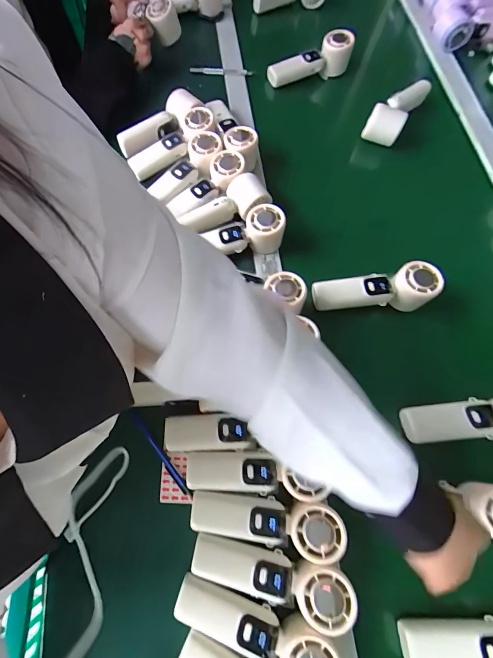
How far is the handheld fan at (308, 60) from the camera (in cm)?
67.7
